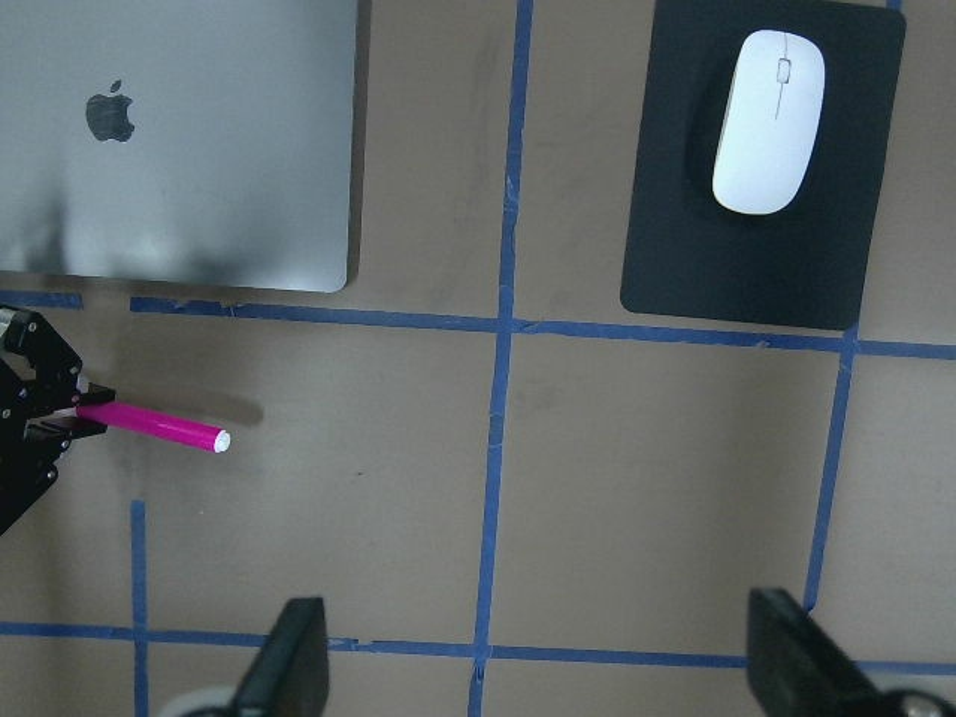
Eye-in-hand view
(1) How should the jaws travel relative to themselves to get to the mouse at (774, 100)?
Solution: right 16.8 centimeters, up 19.2 centimeters and forward 28.4 centimeters
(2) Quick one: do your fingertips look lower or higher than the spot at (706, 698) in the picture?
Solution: higher
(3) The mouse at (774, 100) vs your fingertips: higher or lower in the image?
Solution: higher
